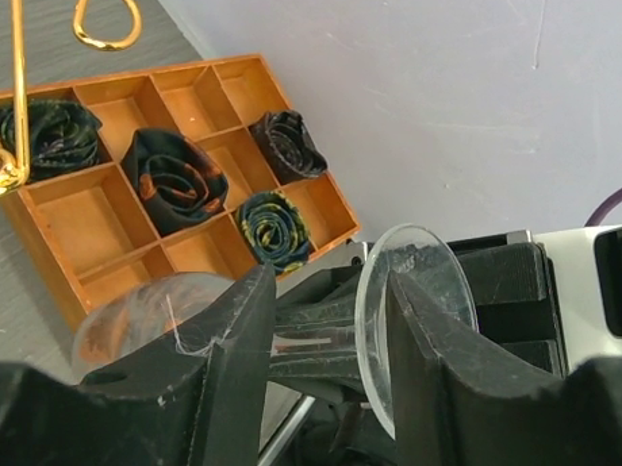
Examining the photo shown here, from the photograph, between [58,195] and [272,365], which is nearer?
[272,365]

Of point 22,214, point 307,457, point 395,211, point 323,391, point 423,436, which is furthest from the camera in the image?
point 395,211

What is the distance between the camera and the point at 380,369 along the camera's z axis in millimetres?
157

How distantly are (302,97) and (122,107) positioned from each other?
0.238 m

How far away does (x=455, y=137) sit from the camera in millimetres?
625

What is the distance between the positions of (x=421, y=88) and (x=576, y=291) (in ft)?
1.480

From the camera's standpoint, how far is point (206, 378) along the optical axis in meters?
0.078

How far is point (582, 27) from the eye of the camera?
49.7cm

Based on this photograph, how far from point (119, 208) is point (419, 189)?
0.371 m

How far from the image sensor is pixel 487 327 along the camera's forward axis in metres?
0.204

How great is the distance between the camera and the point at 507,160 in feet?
1.991

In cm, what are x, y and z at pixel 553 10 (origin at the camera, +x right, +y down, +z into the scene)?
(23.9, -22.0, 50.2)

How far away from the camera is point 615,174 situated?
1.814ft

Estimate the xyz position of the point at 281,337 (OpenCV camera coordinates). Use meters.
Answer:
(-0.010, 0.037, 0.190)

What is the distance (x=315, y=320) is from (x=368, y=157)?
20.84 inches

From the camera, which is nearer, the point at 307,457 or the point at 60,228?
the point at 60,228

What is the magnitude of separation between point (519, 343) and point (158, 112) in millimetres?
466

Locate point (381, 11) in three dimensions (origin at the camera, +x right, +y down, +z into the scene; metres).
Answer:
(0.081, -0.251, 0.589)

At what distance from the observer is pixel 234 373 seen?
96 mm

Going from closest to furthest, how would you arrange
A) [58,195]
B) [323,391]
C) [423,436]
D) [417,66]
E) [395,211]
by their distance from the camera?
[423,436] < [323,391] < [58,195] < [417,66] < [395,211]

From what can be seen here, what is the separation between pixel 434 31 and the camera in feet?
1.877

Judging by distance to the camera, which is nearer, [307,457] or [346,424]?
[346,424]

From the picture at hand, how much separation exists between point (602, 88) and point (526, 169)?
12.0 centimetres
